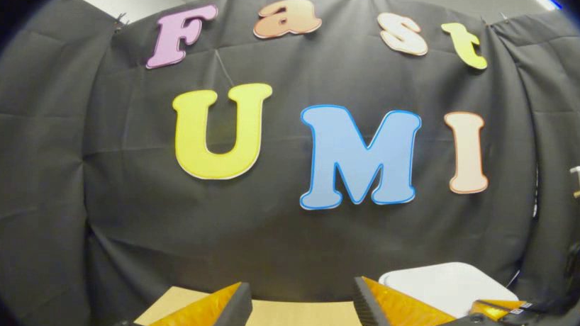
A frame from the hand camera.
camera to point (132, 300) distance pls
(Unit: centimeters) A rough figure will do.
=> about 63 cm
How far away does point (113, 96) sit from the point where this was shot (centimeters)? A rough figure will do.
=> about 68 cm
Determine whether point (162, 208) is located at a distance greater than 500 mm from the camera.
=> yes
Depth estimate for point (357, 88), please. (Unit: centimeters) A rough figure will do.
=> about 64 cm
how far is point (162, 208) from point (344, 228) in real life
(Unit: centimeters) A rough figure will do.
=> about 56 cm
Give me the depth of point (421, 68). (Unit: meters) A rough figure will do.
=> about 0.63 m
